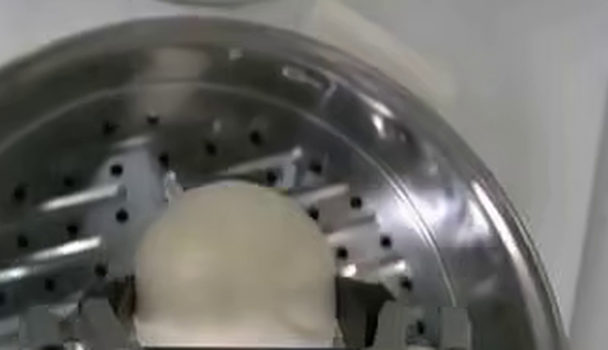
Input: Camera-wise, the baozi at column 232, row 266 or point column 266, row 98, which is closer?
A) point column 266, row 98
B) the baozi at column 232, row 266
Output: B
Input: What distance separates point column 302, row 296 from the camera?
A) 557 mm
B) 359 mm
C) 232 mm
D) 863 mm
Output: C
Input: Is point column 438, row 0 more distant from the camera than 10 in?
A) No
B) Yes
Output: B
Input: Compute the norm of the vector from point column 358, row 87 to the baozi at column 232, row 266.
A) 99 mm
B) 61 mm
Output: A
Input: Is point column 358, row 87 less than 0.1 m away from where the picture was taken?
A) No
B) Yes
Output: A
